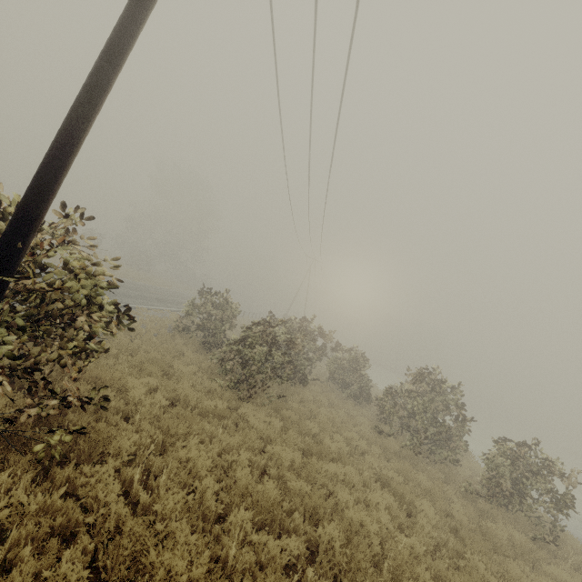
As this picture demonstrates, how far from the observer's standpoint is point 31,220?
346 cm

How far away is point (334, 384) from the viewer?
60.5 feet

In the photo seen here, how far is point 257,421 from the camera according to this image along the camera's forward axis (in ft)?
26.8

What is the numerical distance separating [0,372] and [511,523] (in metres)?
13.2

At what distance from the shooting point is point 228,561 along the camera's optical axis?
13.3 feet

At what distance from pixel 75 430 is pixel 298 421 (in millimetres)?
6806

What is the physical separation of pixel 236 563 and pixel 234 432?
3.43m

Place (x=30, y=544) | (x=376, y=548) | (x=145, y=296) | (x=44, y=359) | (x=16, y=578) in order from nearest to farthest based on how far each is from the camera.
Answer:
(x=16, y=578) < (x=30, y=544) < (x=44, y=359) < (x=376, y=548) < (x=145, y=296)

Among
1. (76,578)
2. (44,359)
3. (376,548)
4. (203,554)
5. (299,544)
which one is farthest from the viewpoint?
(376,548)

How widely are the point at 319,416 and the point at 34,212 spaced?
34.3ft

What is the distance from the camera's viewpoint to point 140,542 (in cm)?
350

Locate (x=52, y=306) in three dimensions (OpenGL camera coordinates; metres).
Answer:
(-3.14, -0.20, -3.82)

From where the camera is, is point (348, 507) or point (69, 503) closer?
point (69, 503)

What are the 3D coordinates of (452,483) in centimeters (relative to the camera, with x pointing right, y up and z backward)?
(596, -711, -1075)

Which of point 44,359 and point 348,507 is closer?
point 44,359

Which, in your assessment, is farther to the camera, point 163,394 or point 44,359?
point 163,394

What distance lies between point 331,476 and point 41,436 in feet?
21.7

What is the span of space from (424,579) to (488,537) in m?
3.75

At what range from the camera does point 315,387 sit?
15164mm

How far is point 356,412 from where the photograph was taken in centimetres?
1405

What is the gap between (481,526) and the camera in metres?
8.24

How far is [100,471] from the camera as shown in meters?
4.37

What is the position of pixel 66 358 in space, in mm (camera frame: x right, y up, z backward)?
(-5176, -1564, -6719)
